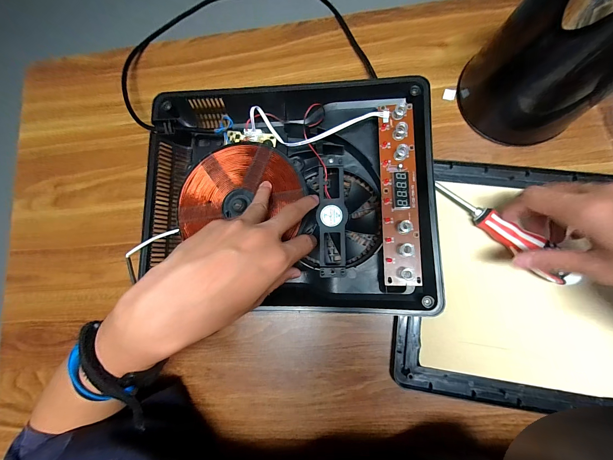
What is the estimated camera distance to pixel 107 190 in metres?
0.39

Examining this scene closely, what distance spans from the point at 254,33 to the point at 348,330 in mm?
451

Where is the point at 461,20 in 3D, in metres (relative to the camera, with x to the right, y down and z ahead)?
(0.220, -0.296, 0.373)

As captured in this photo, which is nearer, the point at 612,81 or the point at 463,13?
the point at 612,81

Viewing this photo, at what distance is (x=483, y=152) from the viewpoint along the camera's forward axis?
339 millimetres

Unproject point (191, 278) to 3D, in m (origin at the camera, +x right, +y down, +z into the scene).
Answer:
(-0.079, 0.034, 0.182)

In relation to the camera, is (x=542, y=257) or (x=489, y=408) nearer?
(x=542, y=257)

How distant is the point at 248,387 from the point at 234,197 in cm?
23.9

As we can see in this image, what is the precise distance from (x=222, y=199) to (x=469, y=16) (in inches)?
16.92

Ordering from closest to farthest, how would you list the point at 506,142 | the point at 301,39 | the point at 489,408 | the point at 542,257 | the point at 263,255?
the point at 263,255, the point at 542,257, the point at 489,408, the point at 506,142, the point at 301,39

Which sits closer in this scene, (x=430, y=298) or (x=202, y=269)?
(x=202, y=269)

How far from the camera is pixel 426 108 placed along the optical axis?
30.5 centimetres

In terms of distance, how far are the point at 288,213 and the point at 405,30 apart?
0.34 m

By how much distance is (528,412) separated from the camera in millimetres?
302

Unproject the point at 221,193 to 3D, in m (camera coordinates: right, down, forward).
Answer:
(-0.103, -0.044, 0.320)

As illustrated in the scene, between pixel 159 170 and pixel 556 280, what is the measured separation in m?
0.48

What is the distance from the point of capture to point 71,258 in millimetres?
374

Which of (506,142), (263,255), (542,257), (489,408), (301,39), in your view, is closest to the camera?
(263,255)

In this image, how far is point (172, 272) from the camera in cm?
18.1

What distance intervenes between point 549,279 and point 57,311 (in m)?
0.63

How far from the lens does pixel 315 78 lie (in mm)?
382

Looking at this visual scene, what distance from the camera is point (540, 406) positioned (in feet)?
0.97

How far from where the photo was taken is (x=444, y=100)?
358 millimetres
